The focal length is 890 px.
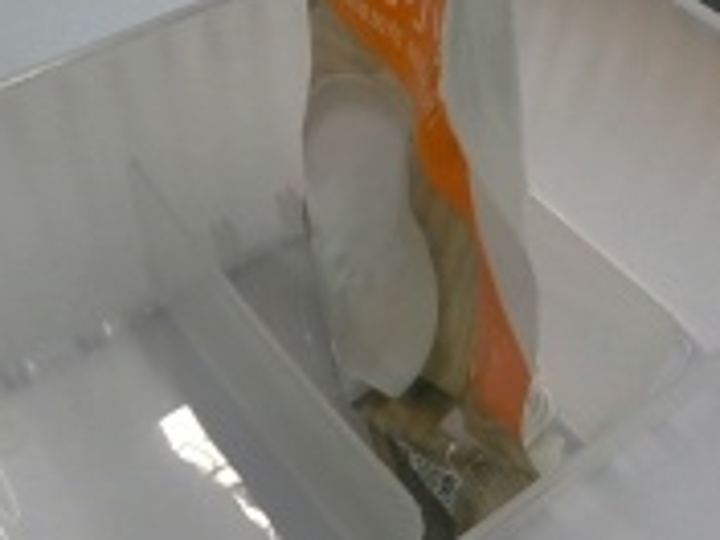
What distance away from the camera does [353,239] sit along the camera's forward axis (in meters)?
0.231

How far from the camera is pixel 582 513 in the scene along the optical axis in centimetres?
24.7

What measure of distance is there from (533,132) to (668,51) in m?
0.062

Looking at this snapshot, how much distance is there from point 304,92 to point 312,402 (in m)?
0.111

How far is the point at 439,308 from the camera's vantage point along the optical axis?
20.2 centimetres

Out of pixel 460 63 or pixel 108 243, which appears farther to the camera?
pixel 108 243

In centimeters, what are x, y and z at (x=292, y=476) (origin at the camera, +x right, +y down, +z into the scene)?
(-1.9, 5.9, 24.9)

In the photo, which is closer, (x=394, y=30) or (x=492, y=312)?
(x=492, y=312)

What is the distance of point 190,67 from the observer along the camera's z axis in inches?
9.50

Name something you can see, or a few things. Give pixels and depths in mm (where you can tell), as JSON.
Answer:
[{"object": "clear plastic divided bin", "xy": [677, 116]}, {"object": "orange-and-white snack pouch", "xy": [415, 157], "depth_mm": 194}]

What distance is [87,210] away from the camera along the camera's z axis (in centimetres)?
24.8

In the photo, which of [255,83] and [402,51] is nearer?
[402,51]

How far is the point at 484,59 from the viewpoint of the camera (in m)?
0.143

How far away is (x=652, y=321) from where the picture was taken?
289mm

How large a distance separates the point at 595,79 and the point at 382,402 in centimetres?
12.6

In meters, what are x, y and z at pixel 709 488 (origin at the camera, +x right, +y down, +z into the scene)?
(0.101, 0.063, 0.254)

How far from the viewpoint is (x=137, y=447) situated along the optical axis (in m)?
0.252

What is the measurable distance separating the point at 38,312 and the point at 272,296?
0.072 metres
